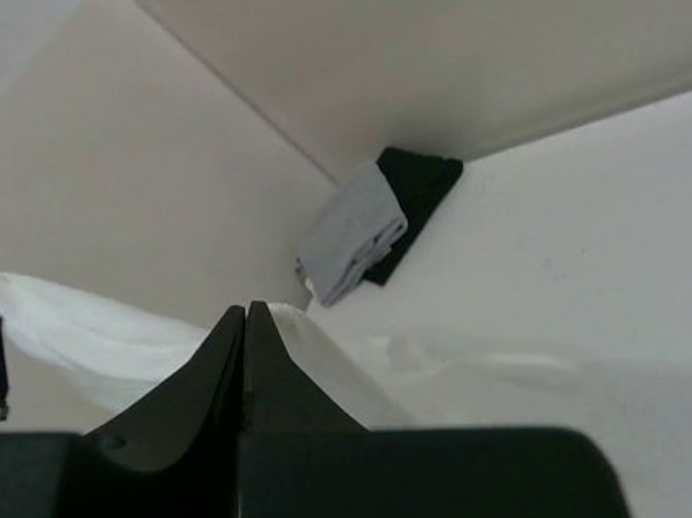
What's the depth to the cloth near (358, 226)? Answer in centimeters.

94.2 cm.

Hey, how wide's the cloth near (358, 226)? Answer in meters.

0.189 m.

